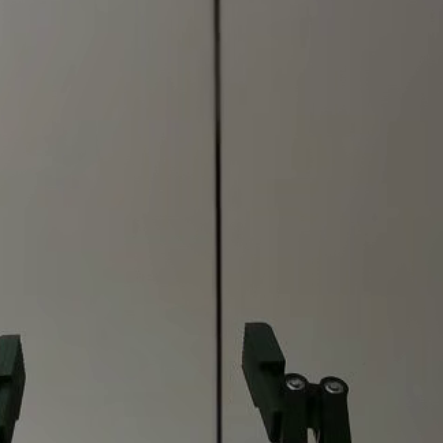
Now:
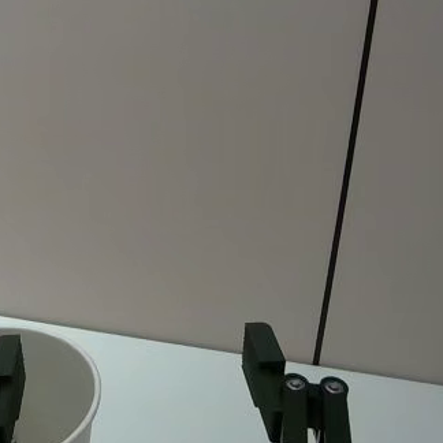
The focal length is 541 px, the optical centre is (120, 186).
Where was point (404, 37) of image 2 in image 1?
[246, 219]
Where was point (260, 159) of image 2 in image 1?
[145, 325]
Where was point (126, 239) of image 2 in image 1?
[34, 408]
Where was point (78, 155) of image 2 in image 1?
out of view
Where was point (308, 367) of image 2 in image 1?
out of view
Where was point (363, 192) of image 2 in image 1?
[235, 341]
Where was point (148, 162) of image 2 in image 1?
[45, 339]
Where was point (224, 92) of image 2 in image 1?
[105, 274]
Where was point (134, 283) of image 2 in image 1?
out of view
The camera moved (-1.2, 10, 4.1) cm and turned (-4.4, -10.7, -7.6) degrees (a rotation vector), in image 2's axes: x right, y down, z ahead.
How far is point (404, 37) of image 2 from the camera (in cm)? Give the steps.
In image 1: (246, 219)
Lens distortion: small
Without the rotation = (246, 219) rotated by (4.4, 10.7, 7.6) degrees = (355, 203)
Parallax in y = 203 - 37 = 166 px
Pixels from centre = 203 - 186 = 17 px
Depth = (focal length * move down - pixels from centre * move ahead) / parallax = (541 * 10 - 17 * 4.1) / 166 = (5410 - 69.7) / 166 = 5340.3 / 166 = 32.2 cm
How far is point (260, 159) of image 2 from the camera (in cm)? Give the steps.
In image 1: (145, 325)
Lens distortion: small
Without the rotation = (145, 325) rotated by (4.4, 10.7, 7.6) degrees = (231, 293)
Parallax in y = 293 - 159 = 134 px
Pixels from centre = 293 - 186 = 107 px
Depth = (focal length * move down - pixels from centre * move ahead) / parallax = (541 * 10 - 107 * 4.1) / 134 = (5410 - 438.7) / 134 = 4971.3 / 134 = 37.1 cm
